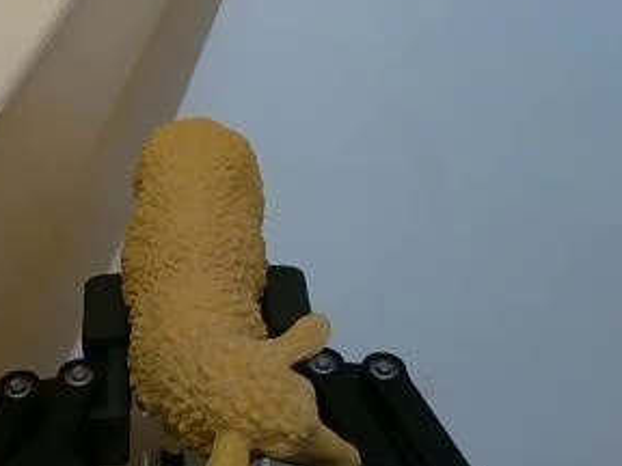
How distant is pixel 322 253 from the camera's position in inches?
9.64

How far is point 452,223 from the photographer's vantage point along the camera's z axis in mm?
261

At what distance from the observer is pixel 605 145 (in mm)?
291

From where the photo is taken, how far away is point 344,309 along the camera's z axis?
23.6 cm

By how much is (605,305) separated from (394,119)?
0.082m

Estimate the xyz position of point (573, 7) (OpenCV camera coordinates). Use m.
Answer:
(0.098, -0.086, 0.329)

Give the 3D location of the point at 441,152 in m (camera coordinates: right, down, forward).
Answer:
(0.041, -0.026, 0.276)

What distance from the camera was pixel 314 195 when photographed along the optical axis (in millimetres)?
256

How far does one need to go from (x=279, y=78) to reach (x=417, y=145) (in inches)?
1.95

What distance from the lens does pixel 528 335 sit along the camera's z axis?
24.6 centimetres

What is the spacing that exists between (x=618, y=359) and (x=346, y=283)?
0.075 metres

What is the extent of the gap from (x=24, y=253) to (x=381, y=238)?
0.343 ft

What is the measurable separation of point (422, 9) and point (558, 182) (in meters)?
0.082

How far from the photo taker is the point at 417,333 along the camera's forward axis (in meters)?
0.238

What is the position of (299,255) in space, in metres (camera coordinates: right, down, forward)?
(-0.004, 0.006, 0.243)

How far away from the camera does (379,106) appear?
0.281 metres

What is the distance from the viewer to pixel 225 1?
296 millimetres

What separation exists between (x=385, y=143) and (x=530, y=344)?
0.239 ft
